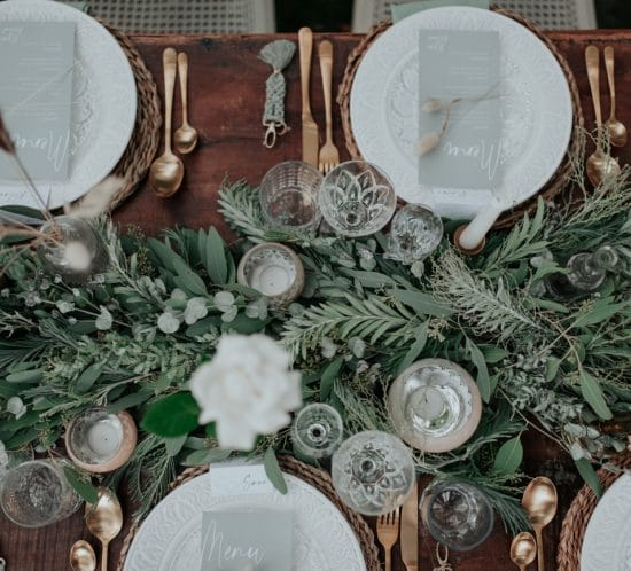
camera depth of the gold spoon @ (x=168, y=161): 1.3m.
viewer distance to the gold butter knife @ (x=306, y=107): 1.3m.
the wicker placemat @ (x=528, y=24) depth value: 1.3m.
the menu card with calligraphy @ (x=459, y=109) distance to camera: 1.3m.
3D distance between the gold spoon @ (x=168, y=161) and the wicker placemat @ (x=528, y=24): 0.5m.
